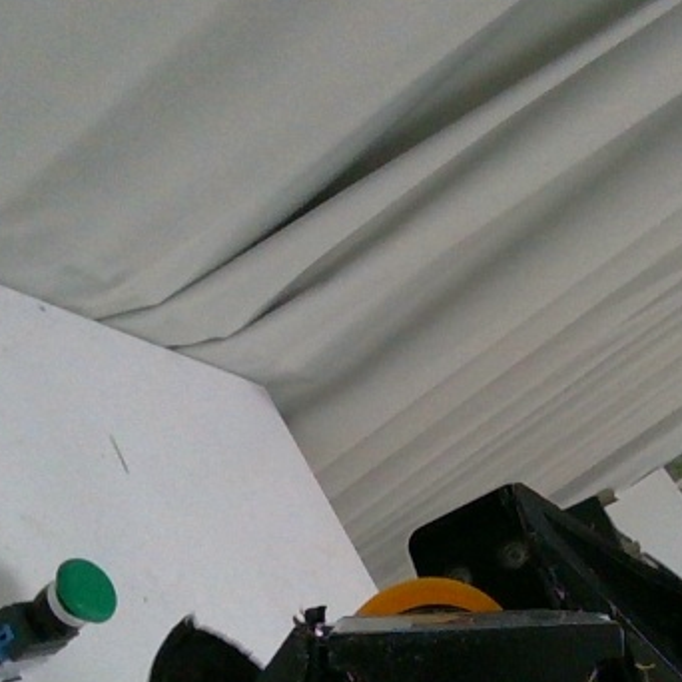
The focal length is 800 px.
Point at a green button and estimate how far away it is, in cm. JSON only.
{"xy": [86, 589], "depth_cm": 41.3}
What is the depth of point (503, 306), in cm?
99.0
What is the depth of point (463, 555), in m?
0.18
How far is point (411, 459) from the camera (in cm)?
128.8
